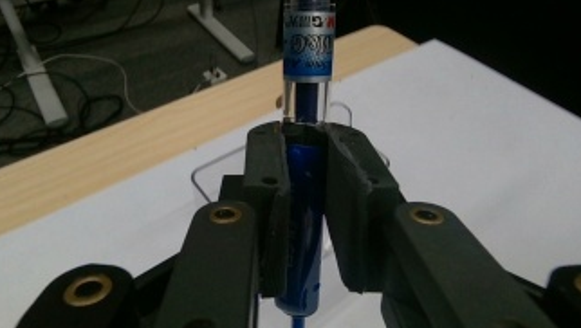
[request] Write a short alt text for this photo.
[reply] A black robotic gripper holds a blue pen above a white surface on a wooden table.
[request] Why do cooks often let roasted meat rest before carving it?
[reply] Resting helps the meat keep more of its juices when it is cut.
[request] Is the blue pen @ column 309, row 45 more in the foreground than the surface at column 576, row 170? Yes or no?
[reply] yes
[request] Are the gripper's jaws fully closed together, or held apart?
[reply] The jaws are held apart, closed only as far as the object between them allows.
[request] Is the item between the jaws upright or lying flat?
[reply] It is being held roughly upright.
